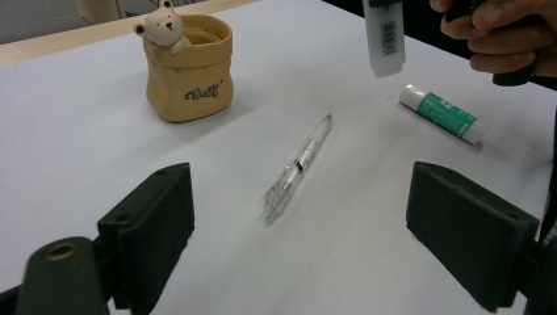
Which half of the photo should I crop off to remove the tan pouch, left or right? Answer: left
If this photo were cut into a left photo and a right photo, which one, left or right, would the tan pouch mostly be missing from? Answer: right
